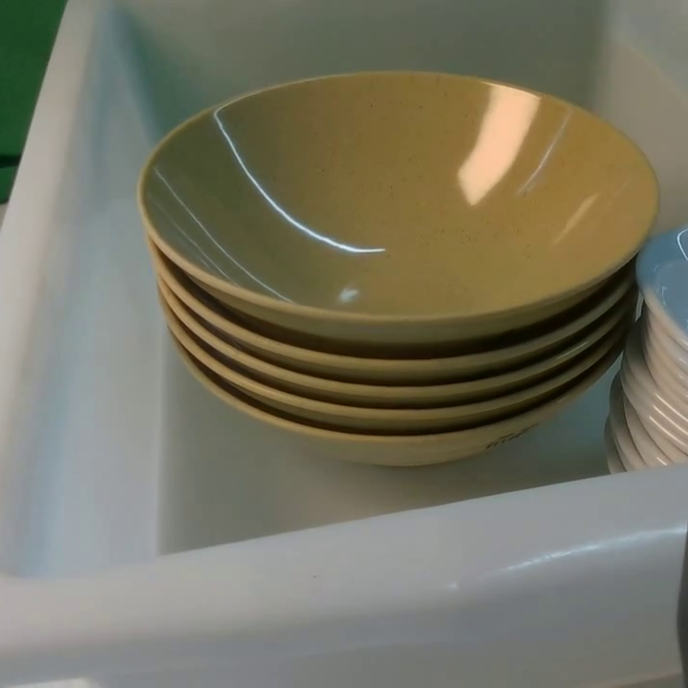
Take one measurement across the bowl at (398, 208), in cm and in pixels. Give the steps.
Real span ≈ 21.7 cm
Opposite edges: (140, 210), (656, 210)
Apparent span = 656 - 140 = 516 px
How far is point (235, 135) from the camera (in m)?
0.445
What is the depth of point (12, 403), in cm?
27.8
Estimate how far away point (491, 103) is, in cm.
46.1
